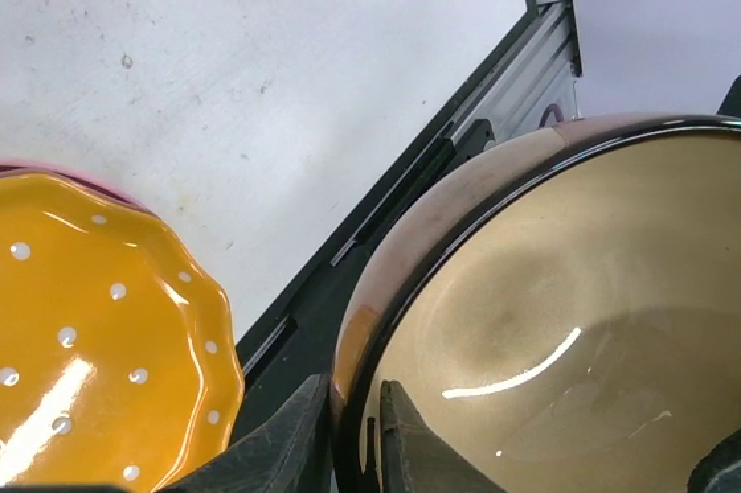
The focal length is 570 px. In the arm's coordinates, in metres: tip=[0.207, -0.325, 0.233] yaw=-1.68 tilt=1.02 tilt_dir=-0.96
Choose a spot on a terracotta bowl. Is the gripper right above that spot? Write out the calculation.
Terracotta bowl: at (615, 305)
Where the gripper would land: (72, 290)
Offset right in the picture ≈ 0.069 m
Offset up in the picture ≈ 0.016 m (as if seen from straight overhead; perspective puts the point's pixel below the landing spot)
Picture right, in the arm's axes = (cos(yaw), sin(yaw)) = (cos(-1.68), sin(-1.68)) = (-0.109, -0.994)
Picture up, in the arm's axes = (-sin(yaw), cos(yaw)) = (0.994, -0.109)
Move = offset right × picture right + offset up × picture up = 0.069 × (-0.109, -0.994) + 0.016 × (0.994, -0.109) = (0.008, -0.070) m
Target = tip + move = (0.207, -0.325) + (0.008, -0.070) = (0.215, -0.395) m
Length of the move = √(0.008² + (-0.070)²) = 0.070 m
Lined up (within 0.02 m)? 0.070 ≥ 0.02, so no
